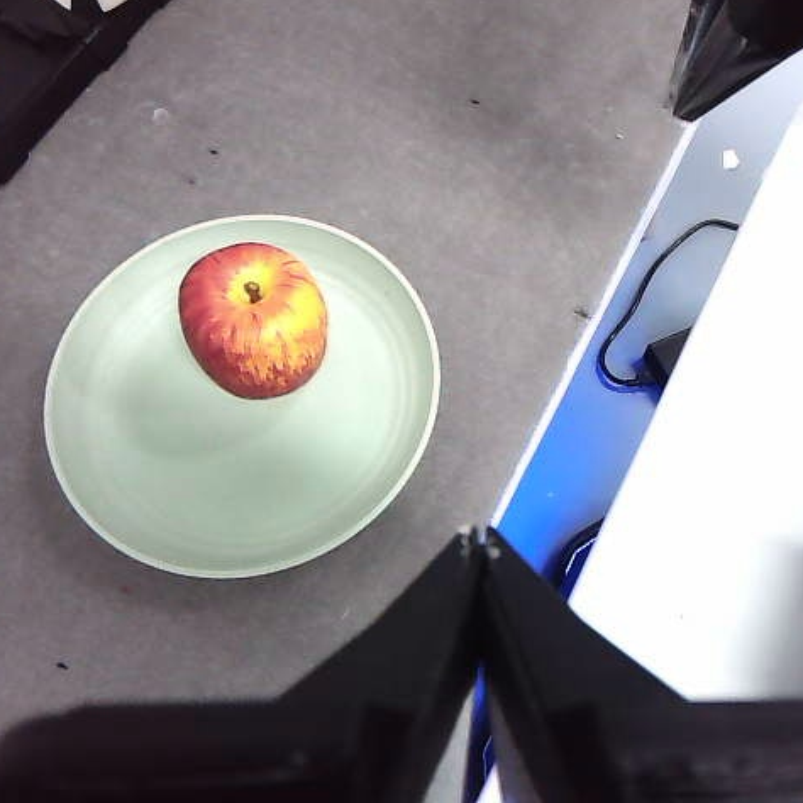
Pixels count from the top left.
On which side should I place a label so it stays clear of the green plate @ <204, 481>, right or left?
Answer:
Right
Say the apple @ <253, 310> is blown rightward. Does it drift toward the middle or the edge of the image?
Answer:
The middle
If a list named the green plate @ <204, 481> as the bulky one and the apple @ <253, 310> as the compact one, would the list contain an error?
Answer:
No
